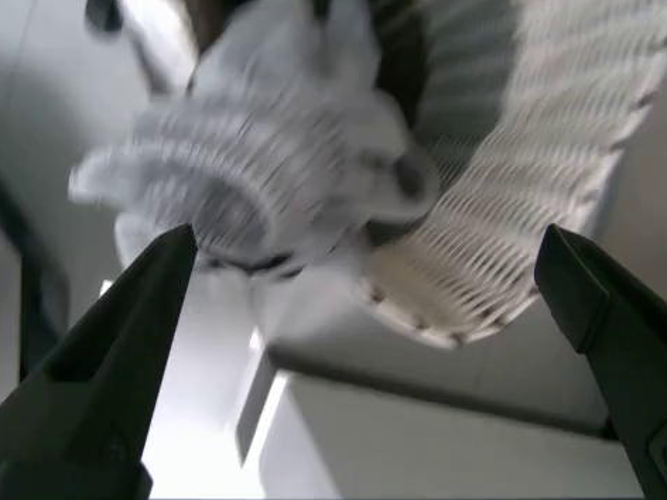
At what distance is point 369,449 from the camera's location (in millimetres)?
545

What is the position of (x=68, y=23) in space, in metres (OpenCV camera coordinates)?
(-0.332, -0.284, 0.569)

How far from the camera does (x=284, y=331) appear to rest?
2.401ft

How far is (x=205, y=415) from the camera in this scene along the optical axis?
2.365ft

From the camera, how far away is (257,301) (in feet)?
2.328

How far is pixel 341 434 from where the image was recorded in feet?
1.808

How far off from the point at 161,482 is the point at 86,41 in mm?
655

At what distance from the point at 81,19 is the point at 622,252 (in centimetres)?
93.3

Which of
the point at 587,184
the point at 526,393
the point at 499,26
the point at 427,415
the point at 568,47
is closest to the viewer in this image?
the point at 587,184

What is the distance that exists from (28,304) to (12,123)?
0.308m

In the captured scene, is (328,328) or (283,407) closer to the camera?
(283,407)

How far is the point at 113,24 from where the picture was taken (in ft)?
1.881

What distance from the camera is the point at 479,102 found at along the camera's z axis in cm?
41.4

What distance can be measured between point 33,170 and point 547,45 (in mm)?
607

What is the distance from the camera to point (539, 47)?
1.173 ft

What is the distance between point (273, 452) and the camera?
60.0cm

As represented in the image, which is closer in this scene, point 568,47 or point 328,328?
point 568,47

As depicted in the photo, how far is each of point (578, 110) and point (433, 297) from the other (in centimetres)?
16.3

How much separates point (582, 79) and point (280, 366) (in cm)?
57.9

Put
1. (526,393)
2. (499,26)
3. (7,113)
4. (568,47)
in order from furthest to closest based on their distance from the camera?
(526,393) → (7,113) → (499,26) → (568,47)

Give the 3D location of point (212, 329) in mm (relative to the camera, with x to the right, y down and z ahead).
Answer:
(-184, 121, 696)

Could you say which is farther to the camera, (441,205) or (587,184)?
(441,205)

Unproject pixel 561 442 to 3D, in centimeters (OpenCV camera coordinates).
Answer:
(40.7, 34.4, 81.2)
